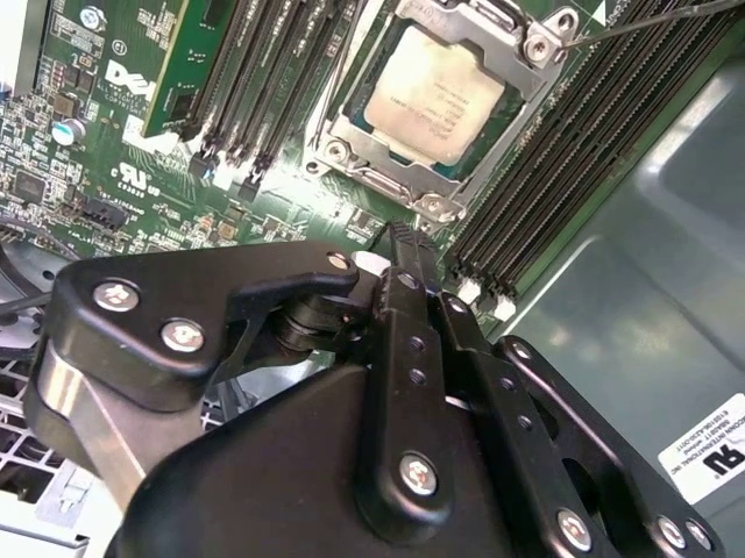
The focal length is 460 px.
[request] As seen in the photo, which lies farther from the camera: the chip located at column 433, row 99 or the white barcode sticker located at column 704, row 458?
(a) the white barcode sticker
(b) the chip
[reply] b
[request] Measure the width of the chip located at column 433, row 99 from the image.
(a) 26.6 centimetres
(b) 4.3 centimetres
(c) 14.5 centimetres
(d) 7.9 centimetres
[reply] b
